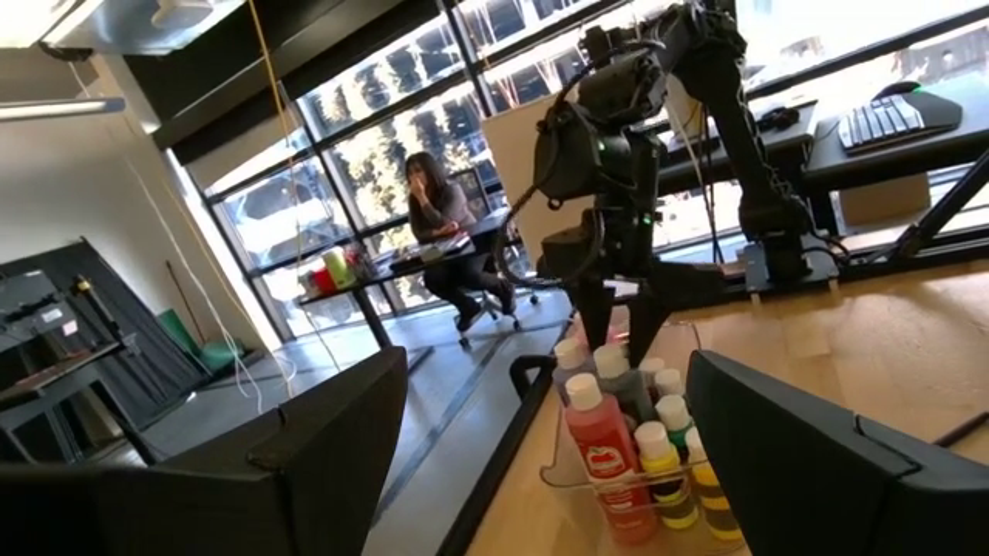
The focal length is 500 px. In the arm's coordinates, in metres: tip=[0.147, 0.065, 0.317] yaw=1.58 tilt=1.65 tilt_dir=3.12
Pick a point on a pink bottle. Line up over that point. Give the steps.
Pink bottle: at (595, 419)
Where the gripper would land: below the image
Error right in the image: about 0.008 m
Error up in the image: about 0.288 m
Image right, in the arm's axes = (cos(yaw), sin(yaw)) = (cos(1.58), sin(1.58)) = (-0.009, 1.000)
Image up, in the arm's axes = (-sin(yaw), cos(yaw)) = (-1.000, -0.009)
Move = error right * image right + error up * image up = 0.008 * (-0.009, 1.000) + 0.288 * (-1.000, -0.009) = (-0.288, 0.005) m
Goal = tip + move = (0.147, 0.065) + (-0.288, 0.005) = (-0.141, 0.070) m
Distance to move = sqrt((-0.288)^2 + 0.005^2) = 0.288 m
Lined up before the move (within 0.02 m)? 0.288 >= 0.02, so no
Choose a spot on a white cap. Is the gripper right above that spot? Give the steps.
White cap: at (671, 408)
Where the gripper would land: below the image
Error right in the image: about 0.077 m
Error up in the image: about 0.316 m
Image right, in the arm's axes = (cos(yaw), sin(yaw)) = (cos(1.58), sin(1.58)) = (-0.009, 1.000)
Image up, in the arm's axes = (-sin(yaw), cos(yaw)) = (-1.000, -0.009)
Move = error right * image right + error up * image up = 0.077 * (-0.009, 1.000) + 0.316 * (-1.000, -0.009) = (-0.317, 0.074) m
Goal = tip + move = (0.147, 0.065) + (-0.317, 0.074) = (-0.170, 0.139) m
Distance to move = sqrt((-0.317)^2 + 0.074^2) = 0.326 m
Lined up (within 0.02 m)? 0.326 >= 0.02, so no
